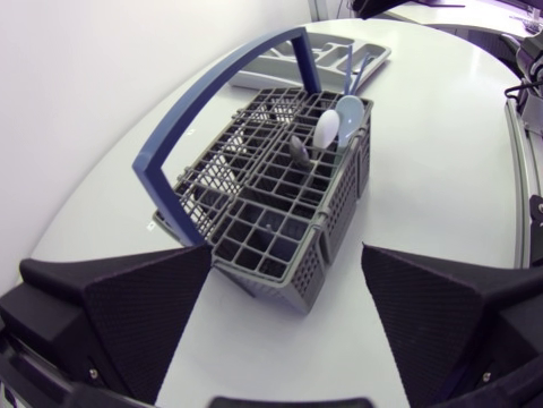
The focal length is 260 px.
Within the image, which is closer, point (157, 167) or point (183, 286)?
point (183, 286)

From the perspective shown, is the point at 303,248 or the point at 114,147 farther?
the point at 114,147

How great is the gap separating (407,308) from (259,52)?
0.188m

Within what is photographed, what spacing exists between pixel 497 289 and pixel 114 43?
800 millimetres

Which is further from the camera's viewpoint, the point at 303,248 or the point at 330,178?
the point at 330,178

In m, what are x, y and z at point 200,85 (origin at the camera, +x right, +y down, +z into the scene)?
(-0.046, -0.074, 0.146)

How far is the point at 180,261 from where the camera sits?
0.082m

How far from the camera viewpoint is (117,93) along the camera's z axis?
575 millimetres

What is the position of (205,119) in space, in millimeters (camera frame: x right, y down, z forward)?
(-151, -187, 542)

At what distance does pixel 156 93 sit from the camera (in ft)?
2.238

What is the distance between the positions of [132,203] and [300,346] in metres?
0.385

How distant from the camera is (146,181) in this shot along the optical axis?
5.26 inches

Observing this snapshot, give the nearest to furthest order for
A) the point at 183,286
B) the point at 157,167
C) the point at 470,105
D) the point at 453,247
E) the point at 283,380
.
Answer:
the point at 183,286 → the point at 157,167 → the point at 283,380 → the point at 453,247 → the point at 470,105

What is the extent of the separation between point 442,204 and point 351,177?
149 mm

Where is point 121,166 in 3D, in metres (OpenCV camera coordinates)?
(-0.361, -0.083, 0.535)

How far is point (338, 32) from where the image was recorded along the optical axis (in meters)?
0.708

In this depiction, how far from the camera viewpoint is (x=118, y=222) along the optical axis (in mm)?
422

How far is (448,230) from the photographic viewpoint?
0.845ft

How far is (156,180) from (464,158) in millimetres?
401

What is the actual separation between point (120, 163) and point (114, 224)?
0.636ft

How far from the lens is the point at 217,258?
0.183 meters

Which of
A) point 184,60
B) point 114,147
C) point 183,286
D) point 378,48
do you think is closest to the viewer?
point 183,286

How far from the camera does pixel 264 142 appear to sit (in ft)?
0.803
